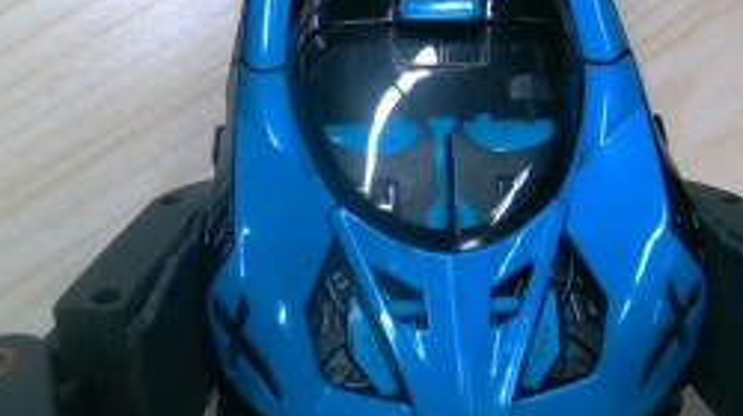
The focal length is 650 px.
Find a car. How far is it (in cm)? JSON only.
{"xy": [456, 292], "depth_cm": 7.4}
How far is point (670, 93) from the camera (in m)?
0.130
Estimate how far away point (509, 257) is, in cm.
7.5
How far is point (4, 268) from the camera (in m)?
0.111
